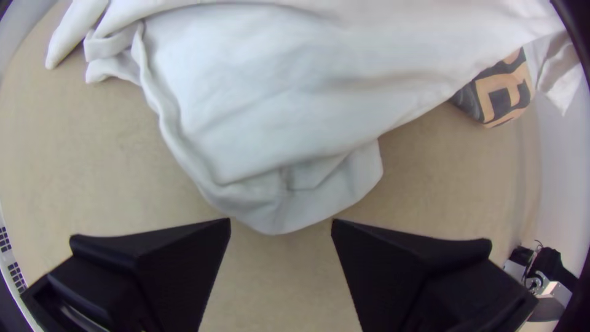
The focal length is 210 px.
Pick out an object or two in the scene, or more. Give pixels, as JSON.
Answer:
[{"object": "t-shirt", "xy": [276, 153]}]

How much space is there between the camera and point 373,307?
2.48 inches

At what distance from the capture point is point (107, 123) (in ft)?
0.413

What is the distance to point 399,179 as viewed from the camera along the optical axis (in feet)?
0.492

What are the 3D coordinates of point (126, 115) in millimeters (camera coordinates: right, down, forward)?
(-117, -42, 127)

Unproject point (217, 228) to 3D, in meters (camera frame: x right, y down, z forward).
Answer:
(-0.028, 0.026, 0.090)

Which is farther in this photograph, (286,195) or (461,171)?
(461,171)

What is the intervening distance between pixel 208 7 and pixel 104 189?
0.158 meters

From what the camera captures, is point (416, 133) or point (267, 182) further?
point (416, 133)

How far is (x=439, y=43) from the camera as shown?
0.103 m

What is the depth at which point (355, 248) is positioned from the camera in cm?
8.2

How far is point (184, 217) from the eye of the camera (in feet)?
0.451

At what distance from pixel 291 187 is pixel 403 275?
9.0 centimetres

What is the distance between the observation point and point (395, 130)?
0.482ft

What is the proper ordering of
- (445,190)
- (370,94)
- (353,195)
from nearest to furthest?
1. (370,94)
2. (353,195)
3. (445,190)

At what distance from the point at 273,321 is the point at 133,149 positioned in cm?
18.1

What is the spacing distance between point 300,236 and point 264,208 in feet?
0.126

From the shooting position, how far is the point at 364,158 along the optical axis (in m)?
0.133
